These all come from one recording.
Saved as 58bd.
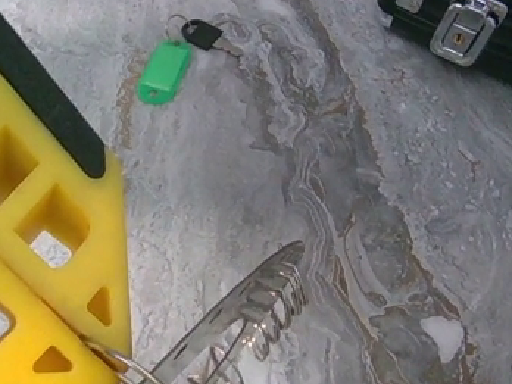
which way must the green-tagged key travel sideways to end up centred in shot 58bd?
right
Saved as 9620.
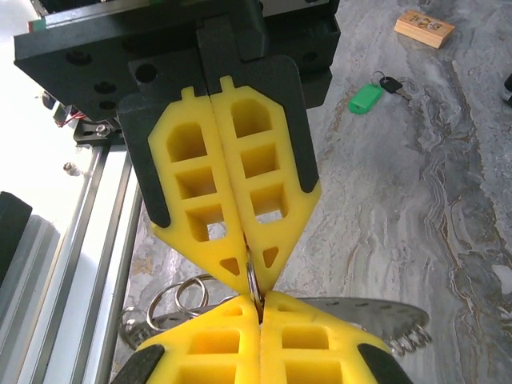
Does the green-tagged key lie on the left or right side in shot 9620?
right
